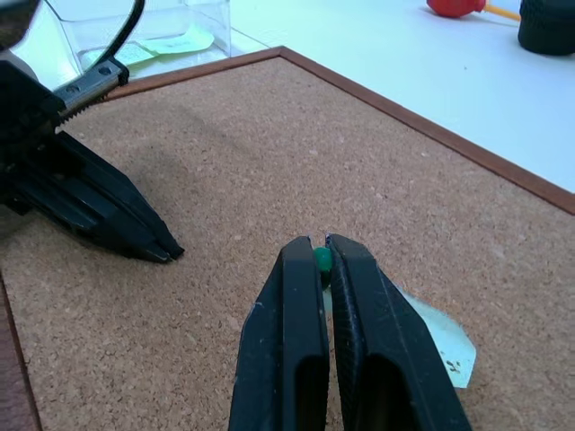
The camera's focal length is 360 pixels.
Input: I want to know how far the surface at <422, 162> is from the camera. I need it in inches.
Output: 9.0
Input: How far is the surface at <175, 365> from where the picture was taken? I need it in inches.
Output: 5.1
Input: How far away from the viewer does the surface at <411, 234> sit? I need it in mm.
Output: 183
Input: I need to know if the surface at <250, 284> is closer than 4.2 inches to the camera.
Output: no
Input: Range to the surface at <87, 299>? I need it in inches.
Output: 5.8
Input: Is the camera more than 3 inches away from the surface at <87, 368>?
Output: yes
